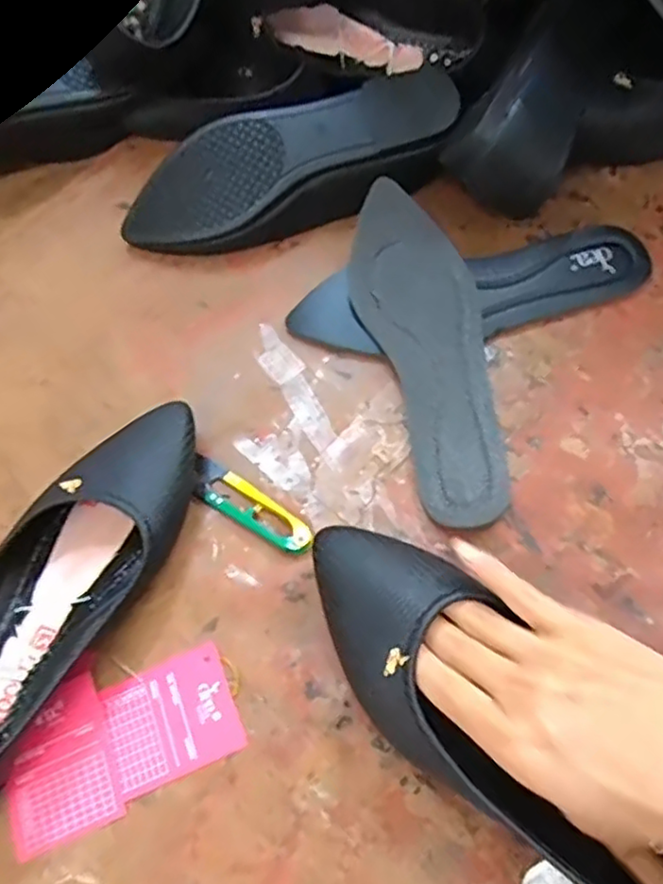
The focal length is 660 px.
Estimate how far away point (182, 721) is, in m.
0.343
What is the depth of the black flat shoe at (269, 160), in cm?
47.6
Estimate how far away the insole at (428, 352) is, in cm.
41.9
